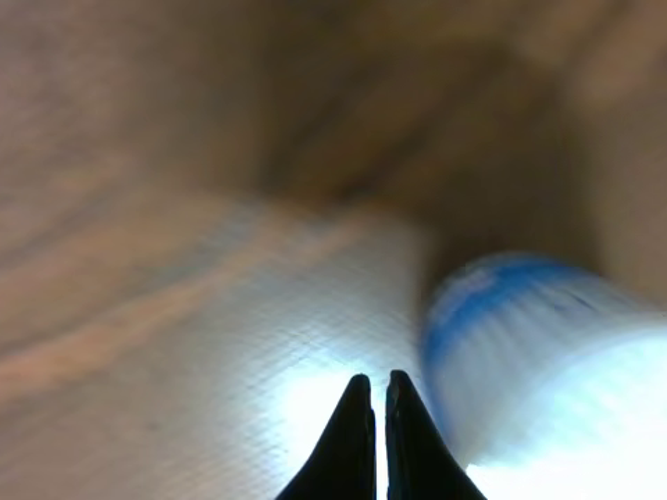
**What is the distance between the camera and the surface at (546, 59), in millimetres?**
The depth is 139 millimetres.

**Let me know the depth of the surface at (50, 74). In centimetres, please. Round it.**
15 centimetres.

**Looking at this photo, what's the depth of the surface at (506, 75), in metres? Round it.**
It's 0.14 metres away.

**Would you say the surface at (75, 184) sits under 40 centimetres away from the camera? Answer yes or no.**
Yes

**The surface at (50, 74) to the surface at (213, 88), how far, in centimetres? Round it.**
approx 5 centimetres

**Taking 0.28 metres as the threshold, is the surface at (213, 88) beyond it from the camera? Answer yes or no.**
No

